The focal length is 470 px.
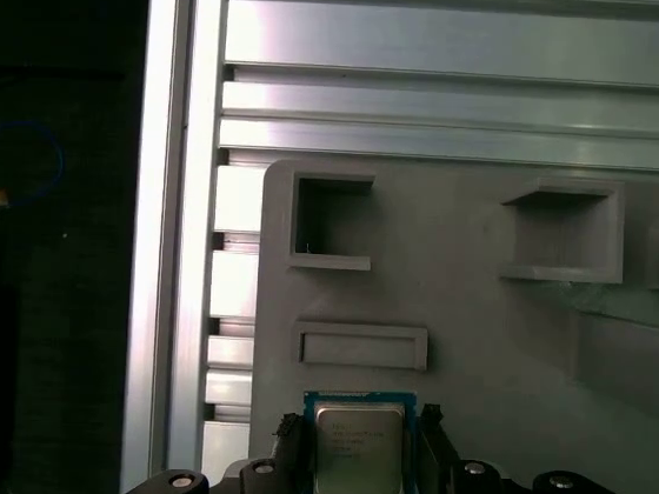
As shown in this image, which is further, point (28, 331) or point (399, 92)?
point (28, 331)

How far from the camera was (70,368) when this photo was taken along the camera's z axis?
1.074 metres

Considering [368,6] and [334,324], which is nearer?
[334,324]

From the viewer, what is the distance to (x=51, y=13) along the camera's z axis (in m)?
1.103

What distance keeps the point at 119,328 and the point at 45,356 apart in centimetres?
18.7

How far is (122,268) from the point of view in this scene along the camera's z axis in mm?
1083

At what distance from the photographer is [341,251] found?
0.697 ft

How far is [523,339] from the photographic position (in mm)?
210

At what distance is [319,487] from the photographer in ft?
0.459

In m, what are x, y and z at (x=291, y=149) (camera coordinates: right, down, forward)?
(-0.018, -0.046, 0.221)

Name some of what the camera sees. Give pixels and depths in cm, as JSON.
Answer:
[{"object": "raised block", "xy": [363, 346], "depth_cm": 20.1}, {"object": "cpu", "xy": [358, 452], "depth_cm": 13.9}]

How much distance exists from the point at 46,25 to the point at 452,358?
1.290m

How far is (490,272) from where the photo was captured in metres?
0.211

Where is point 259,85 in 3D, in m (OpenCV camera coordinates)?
(-0.033, -0.077, 0.222)

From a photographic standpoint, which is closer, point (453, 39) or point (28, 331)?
point (453, 39)

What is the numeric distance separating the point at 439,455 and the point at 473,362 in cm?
10.0

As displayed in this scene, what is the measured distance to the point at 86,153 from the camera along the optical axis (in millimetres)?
1093

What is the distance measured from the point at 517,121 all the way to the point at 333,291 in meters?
0.118
